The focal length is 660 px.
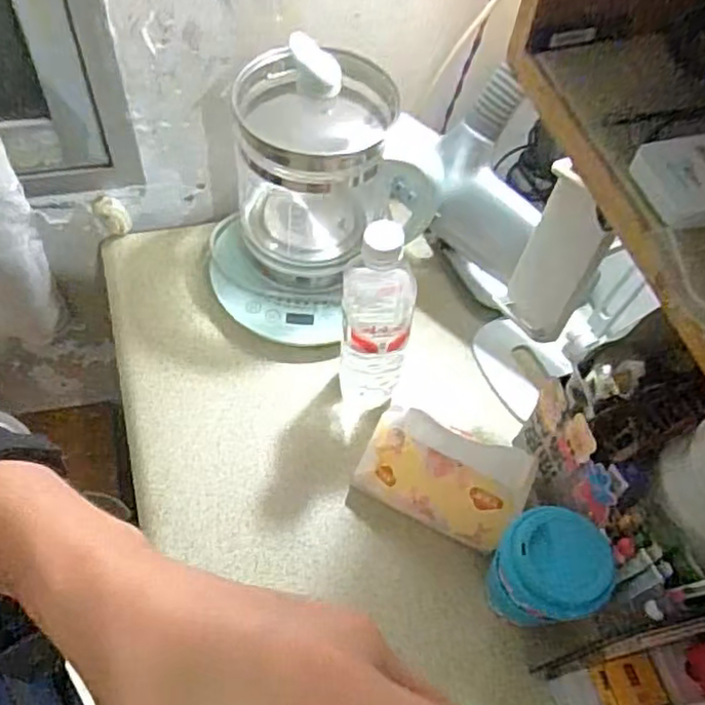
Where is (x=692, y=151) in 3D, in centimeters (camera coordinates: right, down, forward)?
(17.7, -10.2, 37.7)

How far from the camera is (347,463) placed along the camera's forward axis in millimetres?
650

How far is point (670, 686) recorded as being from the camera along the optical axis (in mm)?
480

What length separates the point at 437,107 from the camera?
2.433 feet

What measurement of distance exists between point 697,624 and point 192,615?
0.43 metres

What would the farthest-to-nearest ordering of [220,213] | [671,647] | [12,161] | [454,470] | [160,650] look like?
[220,213] → [12,161] → [454,470] → [671,647] → [160,650]

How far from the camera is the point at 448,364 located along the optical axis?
752 mm

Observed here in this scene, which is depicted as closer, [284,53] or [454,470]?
[454,470]

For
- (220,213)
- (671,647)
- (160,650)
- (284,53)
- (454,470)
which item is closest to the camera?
(160,650)

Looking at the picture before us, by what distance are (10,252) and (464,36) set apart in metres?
0.55

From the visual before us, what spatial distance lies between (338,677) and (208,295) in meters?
0.60

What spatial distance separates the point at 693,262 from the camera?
355mm

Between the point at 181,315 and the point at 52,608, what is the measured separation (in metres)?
0.55

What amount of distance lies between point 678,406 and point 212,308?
0.47 meters

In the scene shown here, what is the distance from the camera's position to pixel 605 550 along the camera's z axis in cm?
50.8

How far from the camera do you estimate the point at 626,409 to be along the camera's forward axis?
536mm

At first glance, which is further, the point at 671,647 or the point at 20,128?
the point at 20,128

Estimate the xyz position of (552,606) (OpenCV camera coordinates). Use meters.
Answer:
(0.151, 0.196, 0.497)

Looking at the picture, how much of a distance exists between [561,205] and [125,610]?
0.47m

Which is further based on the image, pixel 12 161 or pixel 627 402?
pixel 12 161

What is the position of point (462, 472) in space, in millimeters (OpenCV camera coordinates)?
(93, 106, 570)

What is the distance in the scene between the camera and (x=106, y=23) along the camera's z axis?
621 mm

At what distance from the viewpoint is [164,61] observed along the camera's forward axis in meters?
0.66
